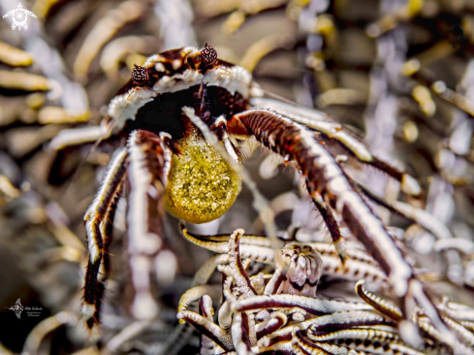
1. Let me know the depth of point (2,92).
Roughly 3.7 cm.
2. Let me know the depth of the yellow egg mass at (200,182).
Roughly 2.6 cm.
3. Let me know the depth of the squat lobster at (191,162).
Roughly 2.6 cm.
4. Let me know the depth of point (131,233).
Roughly 2.1 cm.
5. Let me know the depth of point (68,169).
Roughly 3.9 cm.
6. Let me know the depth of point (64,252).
Roughly 3.7 cm.
